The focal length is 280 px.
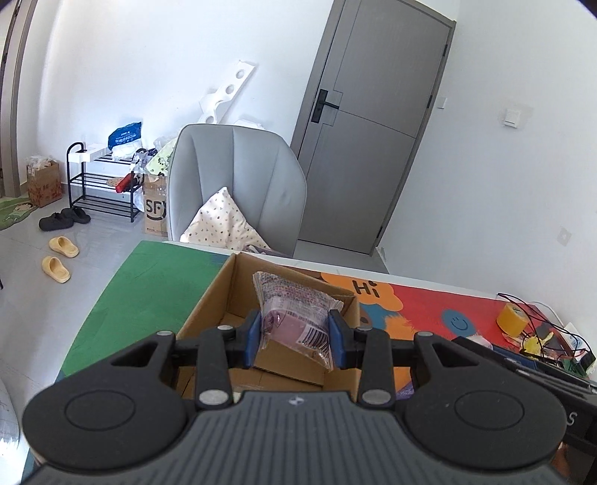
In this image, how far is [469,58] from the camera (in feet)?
3.697

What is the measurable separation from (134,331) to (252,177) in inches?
25.42

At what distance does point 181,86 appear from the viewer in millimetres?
1422

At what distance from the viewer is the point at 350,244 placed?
2.105 meters

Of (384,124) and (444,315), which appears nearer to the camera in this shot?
(444,315)

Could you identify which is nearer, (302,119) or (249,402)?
(249,402)

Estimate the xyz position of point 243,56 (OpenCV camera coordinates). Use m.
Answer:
(-0.313, -1.173, 1.365)

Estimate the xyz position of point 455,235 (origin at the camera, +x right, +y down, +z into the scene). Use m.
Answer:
(0.817, -0.077, 1.248)

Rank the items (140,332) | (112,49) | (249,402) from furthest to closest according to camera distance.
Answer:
1. (112,49)
2. (140,332)
3. (249,402)

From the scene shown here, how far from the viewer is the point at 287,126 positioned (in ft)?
5.330

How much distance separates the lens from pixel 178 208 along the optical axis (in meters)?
0.661

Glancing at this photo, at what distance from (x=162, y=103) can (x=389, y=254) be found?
73.62 inches

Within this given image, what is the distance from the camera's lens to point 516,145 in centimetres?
85.3

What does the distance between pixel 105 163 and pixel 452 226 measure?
2239 millimetres

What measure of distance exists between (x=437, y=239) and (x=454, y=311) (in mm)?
1011

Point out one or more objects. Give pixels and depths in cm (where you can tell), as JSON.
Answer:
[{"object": "purple pack", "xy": [295, 317], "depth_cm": 13.0}, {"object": "box", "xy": [224, 295]}]

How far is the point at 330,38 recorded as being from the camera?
1.323m

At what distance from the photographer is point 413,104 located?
1560 mm
